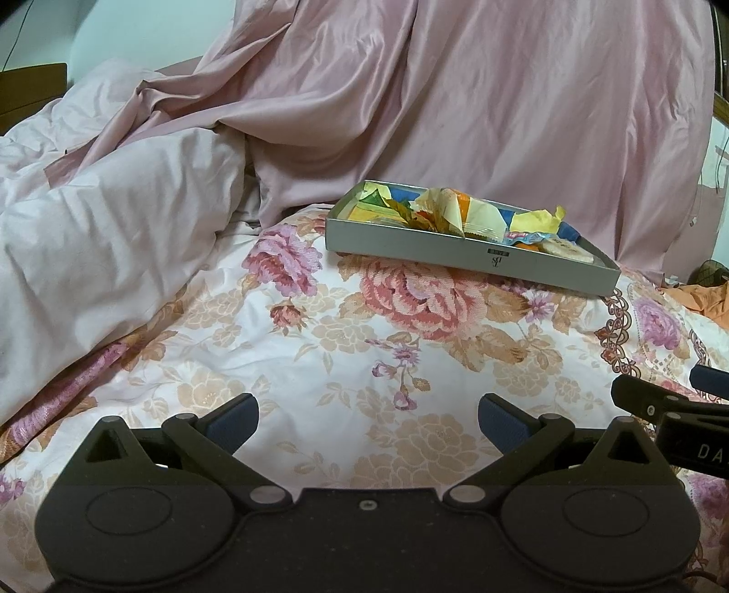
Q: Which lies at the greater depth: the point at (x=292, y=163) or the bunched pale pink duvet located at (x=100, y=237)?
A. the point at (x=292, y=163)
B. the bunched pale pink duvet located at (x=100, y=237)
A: A
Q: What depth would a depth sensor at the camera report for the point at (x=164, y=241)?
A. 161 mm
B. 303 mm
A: B
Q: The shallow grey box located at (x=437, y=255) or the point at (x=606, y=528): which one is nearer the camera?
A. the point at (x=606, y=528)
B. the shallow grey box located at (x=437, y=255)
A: A
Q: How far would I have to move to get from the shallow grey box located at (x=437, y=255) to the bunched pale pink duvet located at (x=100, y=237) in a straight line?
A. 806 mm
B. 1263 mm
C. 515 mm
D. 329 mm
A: D
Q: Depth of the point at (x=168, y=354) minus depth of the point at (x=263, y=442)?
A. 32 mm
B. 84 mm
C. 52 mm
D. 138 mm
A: C
